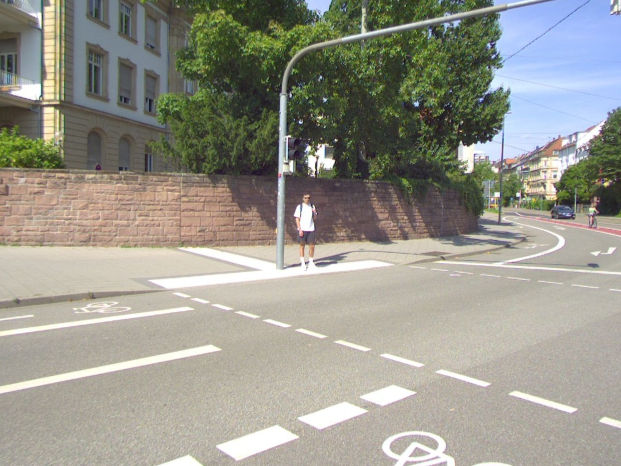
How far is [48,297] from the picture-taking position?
7.81 meters

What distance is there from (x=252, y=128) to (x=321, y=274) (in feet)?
18.8

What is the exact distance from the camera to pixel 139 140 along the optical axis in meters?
32.9

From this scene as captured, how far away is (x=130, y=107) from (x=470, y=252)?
24.1 meters

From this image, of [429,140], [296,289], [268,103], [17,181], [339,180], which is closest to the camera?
[296,289]

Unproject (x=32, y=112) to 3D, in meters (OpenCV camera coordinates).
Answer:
(-15.02, -6.26, 25.84)

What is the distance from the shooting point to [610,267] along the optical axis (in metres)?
13.6

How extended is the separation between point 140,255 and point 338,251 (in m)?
6.19

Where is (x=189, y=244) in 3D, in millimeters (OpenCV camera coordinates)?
(-3952, 370, 15961)

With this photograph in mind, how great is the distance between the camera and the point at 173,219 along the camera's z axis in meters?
15.7

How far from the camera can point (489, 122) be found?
3322cm

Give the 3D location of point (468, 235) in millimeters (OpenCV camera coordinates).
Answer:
(7729, 88, 24803)

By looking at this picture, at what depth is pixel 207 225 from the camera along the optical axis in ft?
53.2

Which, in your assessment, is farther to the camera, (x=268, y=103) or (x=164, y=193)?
(x=268, y=103)

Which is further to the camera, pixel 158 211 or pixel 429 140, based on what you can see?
pixel 429 140

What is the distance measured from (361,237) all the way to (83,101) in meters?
18.5

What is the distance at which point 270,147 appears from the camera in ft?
50.5

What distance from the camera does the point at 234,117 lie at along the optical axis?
15.6m

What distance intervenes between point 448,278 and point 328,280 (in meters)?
2.75

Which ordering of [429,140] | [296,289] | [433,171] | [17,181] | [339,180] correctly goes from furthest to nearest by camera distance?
1. [429,140]
2. [433,171]
3. [339,180]
4. [17,181]
5. [296,289]

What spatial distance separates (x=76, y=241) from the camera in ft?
48.6

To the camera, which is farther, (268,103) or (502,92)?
(502,92)

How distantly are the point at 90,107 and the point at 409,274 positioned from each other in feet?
77.4
